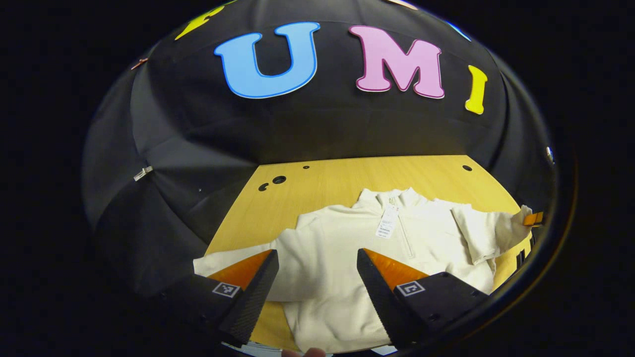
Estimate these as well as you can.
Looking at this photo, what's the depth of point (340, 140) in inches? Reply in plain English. The scene depth at point (340, 140) is 23 inches.
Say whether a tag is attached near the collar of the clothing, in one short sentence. Yes, a white tag hangs near the collar.
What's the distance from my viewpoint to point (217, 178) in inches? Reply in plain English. Point (217, 178) lies at roughly 25 inches from the camera.
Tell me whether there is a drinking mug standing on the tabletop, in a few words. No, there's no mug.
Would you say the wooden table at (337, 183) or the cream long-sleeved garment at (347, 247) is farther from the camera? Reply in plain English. From the camera's viewpoint, the farther of the wooden table at (337, 183) and the cream long-sleeved garment at (347, 247) is the wooden table.
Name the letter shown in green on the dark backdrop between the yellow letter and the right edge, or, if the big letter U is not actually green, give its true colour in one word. Blue
